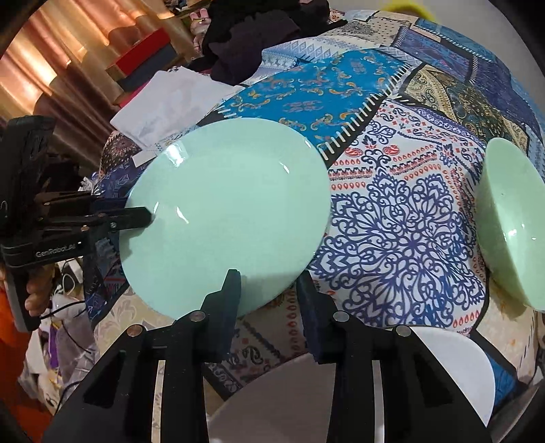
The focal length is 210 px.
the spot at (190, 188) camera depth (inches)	6.7
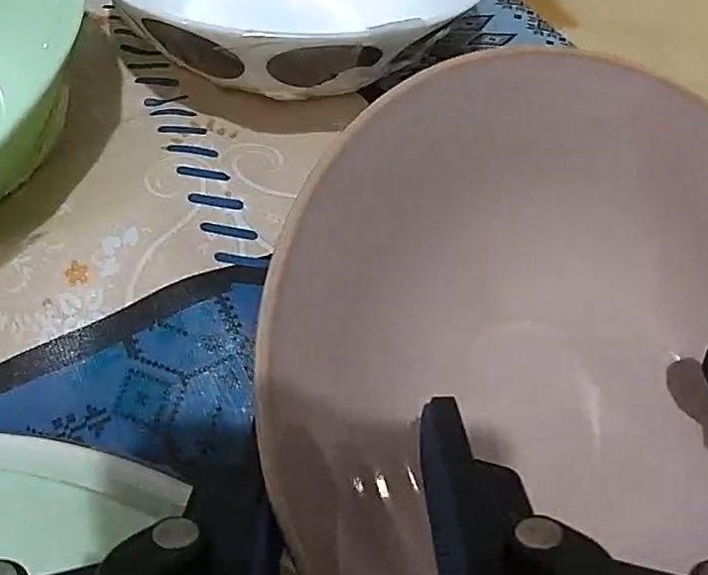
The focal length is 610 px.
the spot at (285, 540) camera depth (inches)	3.3
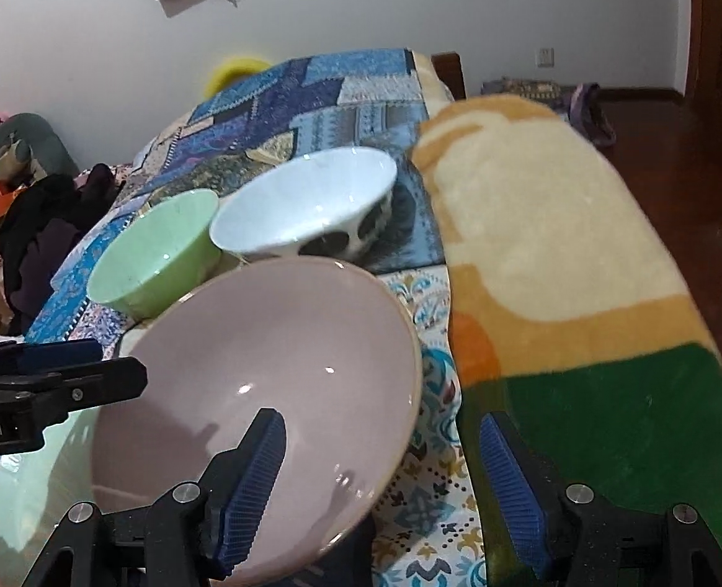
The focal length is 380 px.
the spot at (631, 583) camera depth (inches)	3.2
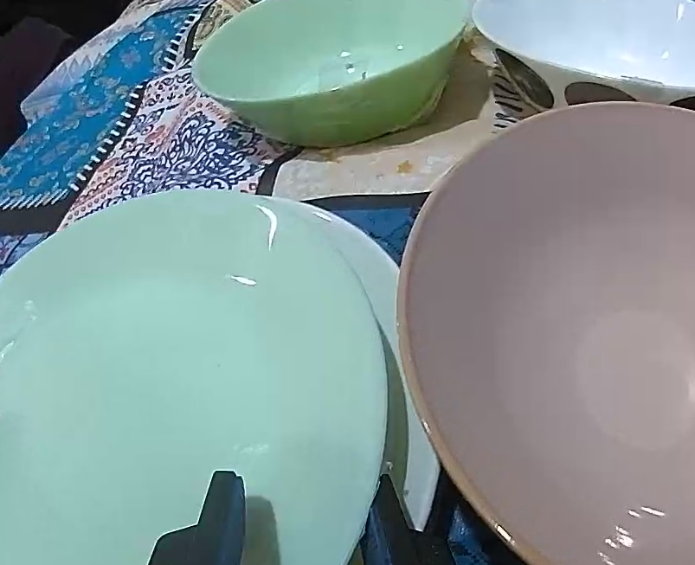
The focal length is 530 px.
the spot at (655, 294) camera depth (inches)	6.1
